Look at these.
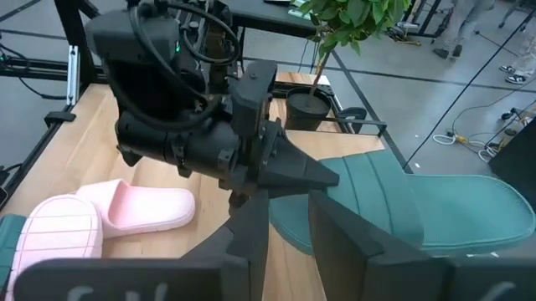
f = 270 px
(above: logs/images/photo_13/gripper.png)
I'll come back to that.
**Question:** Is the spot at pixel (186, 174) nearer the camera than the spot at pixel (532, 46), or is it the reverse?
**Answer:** The spot at pixel (186, 174)

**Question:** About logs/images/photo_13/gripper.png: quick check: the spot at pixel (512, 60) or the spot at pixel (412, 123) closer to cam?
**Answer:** The spot at pixel (412, 123)

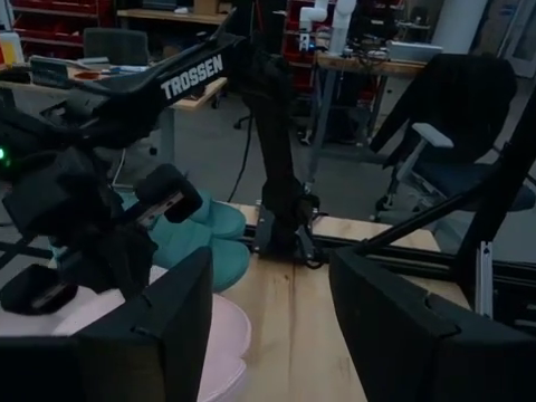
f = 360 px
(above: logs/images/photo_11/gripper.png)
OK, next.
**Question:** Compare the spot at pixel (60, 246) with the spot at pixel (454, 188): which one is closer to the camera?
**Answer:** The spot at pixel (60, 246)

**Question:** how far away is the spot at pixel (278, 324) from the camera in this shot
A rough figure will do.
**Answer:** Roughly 0.6 m

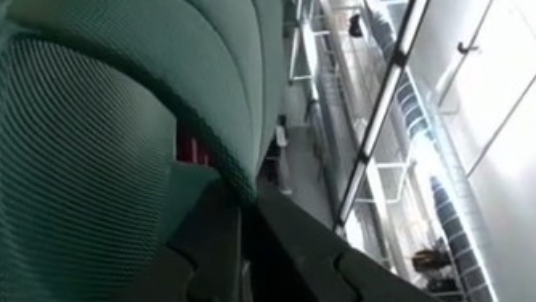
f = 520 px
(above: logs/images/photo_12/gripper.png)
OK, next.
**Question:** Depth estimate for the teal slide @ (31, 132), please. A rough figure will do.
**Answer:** Roughly 0.1 m

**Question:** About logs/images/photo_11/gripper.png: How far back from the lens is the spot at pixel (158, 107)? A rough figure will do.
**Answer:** Roughly 0.4 m

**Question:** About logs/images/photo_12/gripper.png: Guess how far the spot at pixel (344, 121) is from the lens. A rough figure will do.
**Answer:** Roughly 5.2 m

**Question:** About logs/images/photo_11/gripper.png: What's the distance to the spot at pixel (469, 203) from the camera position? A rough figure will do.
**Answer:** Roughly 0.7 m

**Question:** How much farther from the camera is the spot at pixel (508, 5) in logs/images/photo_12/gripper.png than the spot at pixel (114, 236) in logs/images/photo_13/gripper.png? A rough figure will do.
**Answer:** 3.3 m

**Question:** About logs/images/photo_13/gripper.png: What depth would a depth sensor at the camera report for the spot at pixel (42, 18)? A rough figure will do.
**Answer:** Roughly 2.9 m

